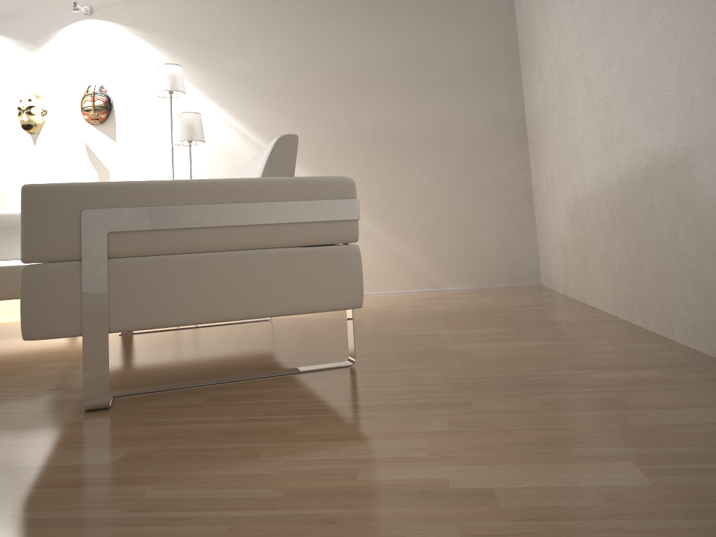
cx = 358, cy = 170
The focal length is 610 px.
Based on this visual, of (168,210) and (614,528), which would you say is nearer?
(614,528)

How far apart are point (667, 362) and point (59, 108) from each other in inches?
183

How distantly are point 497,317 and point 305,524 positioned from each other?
209 centimetres

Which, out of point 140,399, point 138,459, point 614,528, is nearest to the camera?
point 614,528

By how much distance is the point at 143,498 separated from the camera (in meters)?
0.95

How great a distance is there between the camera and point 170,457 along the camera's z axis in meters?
1.14

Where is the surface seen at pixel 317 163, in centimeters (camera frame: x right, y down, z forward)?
(-30, -5, 457)

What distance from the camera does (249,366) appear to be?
199 cm

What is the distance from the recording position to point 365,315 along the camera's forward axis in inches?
124

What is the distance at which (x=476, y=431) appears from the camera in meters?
1.18

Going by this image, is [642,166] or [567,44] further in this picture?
[567,44]

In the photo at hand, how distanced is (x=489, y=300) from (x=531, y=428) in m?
2.40

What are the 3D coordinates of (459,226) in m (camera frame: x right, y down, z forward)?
(0.73, 0.40, 4.40)

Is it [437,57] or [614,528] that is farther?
[437,57]

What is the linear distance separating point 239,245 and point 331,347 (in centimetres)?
76

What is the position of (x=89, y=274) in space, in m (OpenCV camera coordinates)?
(-0.68, 0.26, 1.56)

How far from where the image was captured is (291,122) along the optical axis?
15.2ft

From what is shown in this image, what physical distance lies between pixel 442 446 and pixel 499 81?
12.1ft

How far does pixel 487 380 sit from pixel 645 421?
0.47 metres

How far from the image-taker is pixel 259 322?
315 cm

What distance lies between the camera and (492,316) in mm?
2822

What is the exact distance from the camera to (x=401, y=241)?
4436mm

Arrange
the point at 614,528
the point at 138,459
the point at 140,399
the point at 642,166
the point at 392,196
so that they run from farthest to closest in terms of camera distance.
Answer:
the point at 392,196 → the point at 642,166 → the point at 140,399 → the point at 138,459 → the point at 614,528
